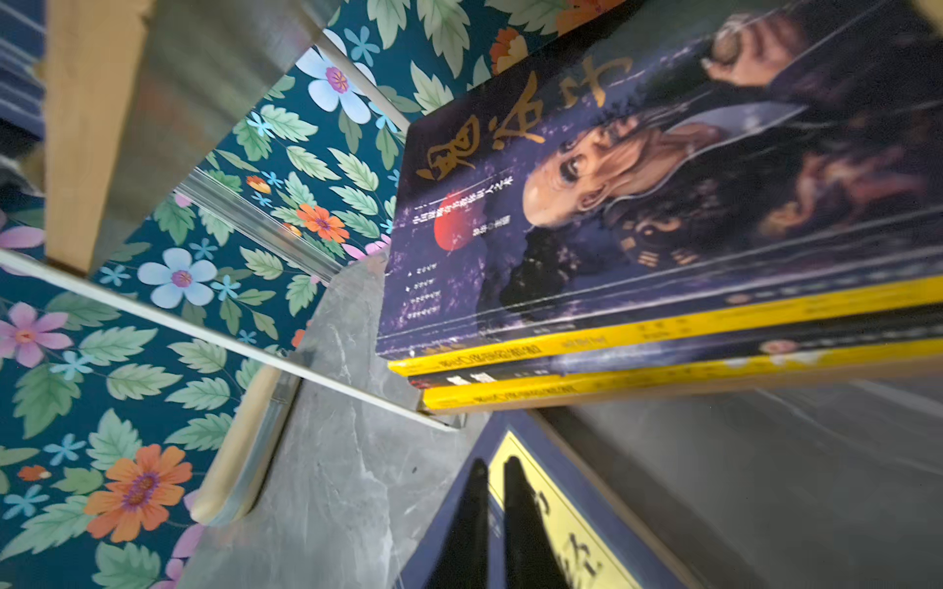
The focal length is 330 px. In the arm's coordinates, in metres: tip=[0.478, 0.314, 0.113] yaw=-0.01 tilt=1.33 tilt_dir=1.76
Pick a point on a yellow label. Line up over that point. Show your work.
Yellow label: at (591, 567)
Where the gripper would land: (605, 525)
Offset right in the picture ≈ -0.011 m
Offset up in the picture ≈ -0.012 m
Picture right, in the arm's axes = (cos(yaw), sin(yaw)) = (cos(-0.01), sin(-0.01)) = (1.000, -0.010)
Picture up, in the arm's axes = (-sin(yaw), cos(yaw)) = (0.010, 1.000)
Move = offset right · picture right + offset up · picture up = -0.011 · (1.000, -0.010) + (-0.012) · (0.010, 1.000) = (-0.011, -0.012) m
Target = tip + move = (0.478, 0.314) + (-0.011, -0.012) = (0.467, 0.302) m
Distance to move = √((-0.011)² + (-0.012)²) = 0.016 m
Already lined up (within 0.02 m)? 0.016 < 0.02, so yes
